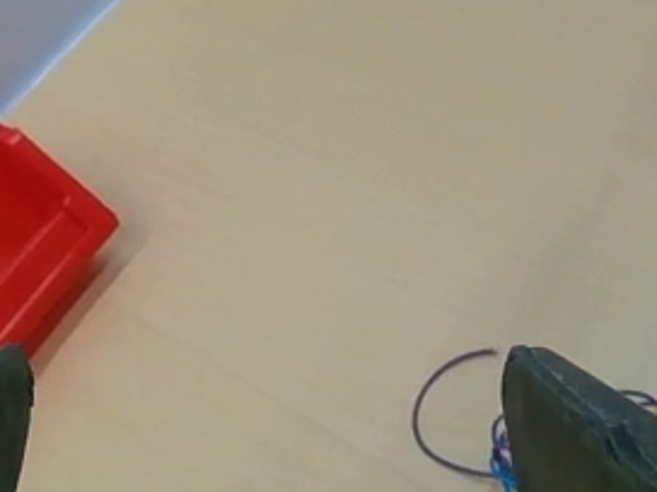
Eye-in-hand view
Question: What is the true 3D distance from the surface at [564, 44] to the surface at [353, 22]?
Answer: approx. 128 millimeters

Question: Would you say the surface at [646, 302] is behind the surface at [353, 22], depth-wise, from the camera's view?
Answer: no

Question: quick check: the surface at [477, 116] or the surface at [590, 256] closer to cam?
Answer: the surface at [590, 256]

